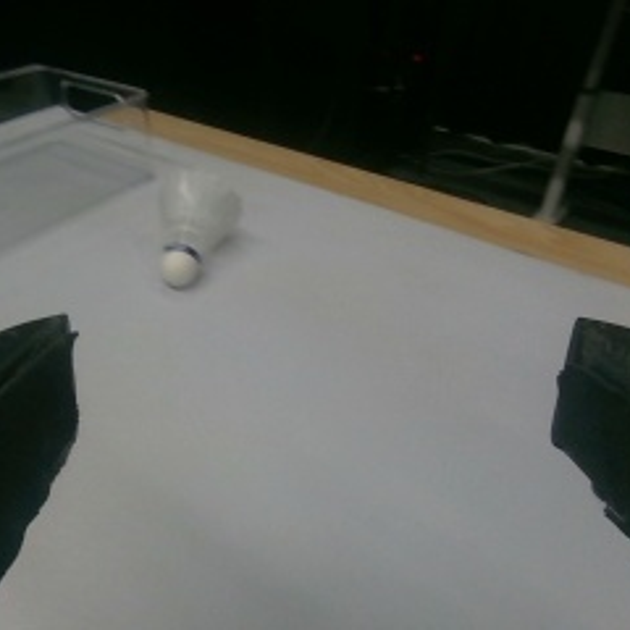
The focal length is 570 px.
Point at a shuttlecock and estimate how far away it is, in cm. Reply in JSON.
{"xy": [200, 203], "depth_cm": 39.6}
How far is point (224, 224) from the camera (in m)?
0.41
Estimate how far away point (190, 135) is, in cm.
65.0
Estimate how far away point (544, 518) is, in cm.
25.0
